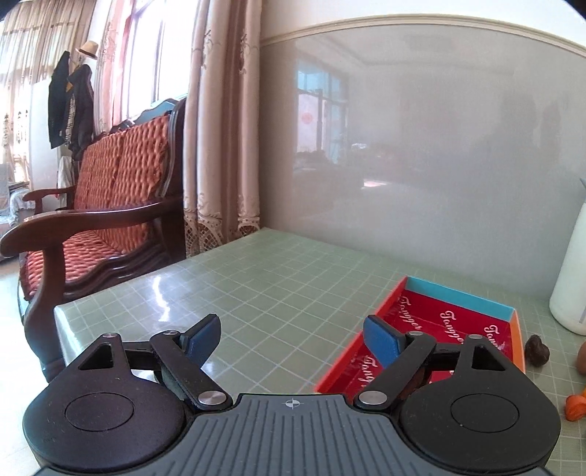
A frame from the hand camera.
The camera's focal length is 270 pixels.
In terms of distance to the camera, between the surface at (249, 42) and the box at (458, 330) the larger belongs to the surface at (249, 42).
The depth of the surface at (187, 310) is 0.34 meters.
A string stretched from the surface at (424, 290) to the box at (458, 330) would measure 0.08 meters.
When the surface at (496, 410) and the surface at (243, 212) are compared by camera distance, the farther is the surface at (243, 212).
From the lens, the surface at (248, 281) is about 0.42 meters away.
From the lens, the surface at (424, 290) is about 0.33 meters away.
Seen from the camera, the surface at (379, 217) lies at a depth of 0.56 meters.
The real-world distance between the surface at (496, 410) and the surface at (379, 217) is approximately 0.55 meters.
